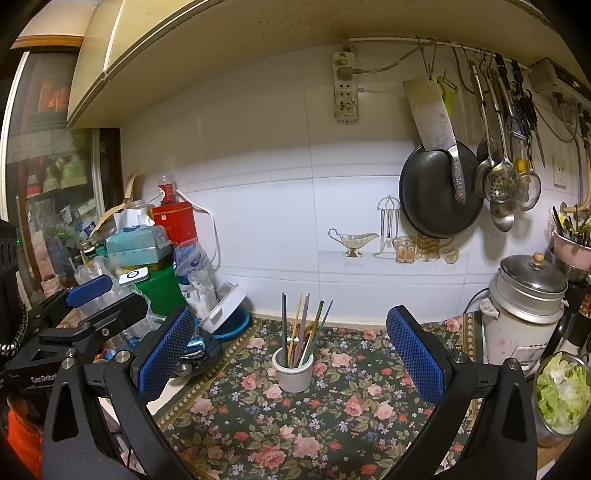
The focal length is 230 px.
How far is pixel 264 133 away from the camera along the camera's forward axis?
579 millimetres

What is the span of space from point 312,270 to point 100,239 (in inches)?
29.97

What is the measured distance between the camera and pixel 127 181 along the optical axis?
0.78 m

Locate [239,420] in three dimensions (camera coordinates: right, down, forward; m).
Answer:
(-0.107, 0.387, 0.381)

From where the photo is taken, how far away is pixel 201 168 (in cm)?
67.8

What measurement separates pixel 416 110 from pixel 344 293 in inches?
20.61

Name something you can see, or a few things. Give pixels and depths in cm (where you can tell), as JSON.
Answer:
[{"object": "rice cooker", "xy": [525, 314]}, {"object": "blue bowl", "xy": [231, 325]}, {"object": "pan", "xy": [440, 196], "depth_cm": 41.1}, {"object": "small white cup", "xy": [293, 374], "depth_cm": 43.3}, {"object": "floral mat", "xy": [332, 414], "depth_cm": 38.7}]

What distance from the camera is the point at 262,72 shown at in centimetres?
52.0

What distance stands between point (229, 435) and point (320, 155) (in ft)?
2.28

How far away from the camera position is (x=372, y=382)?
17.96 inches

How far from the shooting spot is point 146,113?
694 mm

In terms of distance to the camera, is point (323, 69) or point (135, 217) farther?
point (135, 217)

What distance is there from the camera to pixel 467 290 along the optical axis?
50.7 cm

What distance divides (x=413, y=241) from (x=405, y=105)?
1.157 feet

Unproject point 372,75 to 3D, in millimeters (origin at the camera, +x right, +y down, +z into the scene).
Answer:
(213, -430, 435)

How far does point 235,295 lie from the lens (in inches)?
24.93

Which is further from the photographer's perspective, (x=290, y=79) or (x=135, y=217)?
(x=135, y=217)
